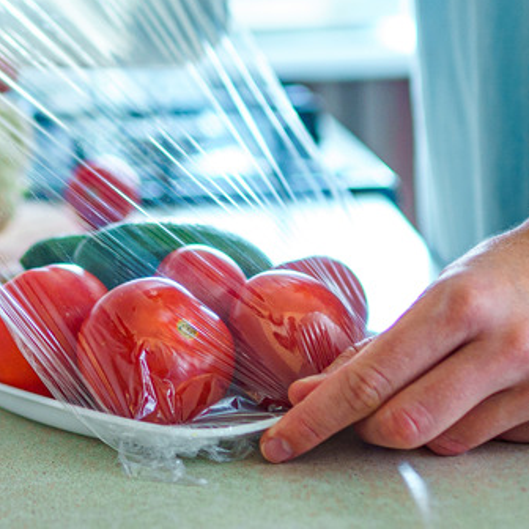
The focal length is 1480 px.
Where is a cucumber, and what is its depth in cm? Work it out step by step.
Position in the image: (155, 246)
Opposite edges: (76, 252), (260, 249)
Apparent span = sqrt((260 - 76)^2 + (252 - 249)^2) = 184 px
Actual span: about 8.7 cm
Depth = focal length * actual span / apparent span = 1480 * 8.7 / 184 = 70.0 cm
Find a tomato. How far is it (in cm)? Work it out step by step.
Position in the image: (155, 353)
Opposite edges: (84, 323), (229, 383)
Apparent span = sqrt((229 - 84)^2 + (383 - 323)^2) = 157 px
Actual span: about 6.9 cm
Depth = focal length * actual span / apparent span = 1480 * 6.9 / 157 = 65.0 cm
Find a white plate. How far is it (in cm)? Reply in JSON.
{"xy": [88, 416], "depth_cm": 64.9}
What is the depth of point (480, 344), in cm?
60.1
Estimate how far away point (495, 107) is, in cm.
86.0
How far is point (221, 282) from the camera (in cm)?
67.7
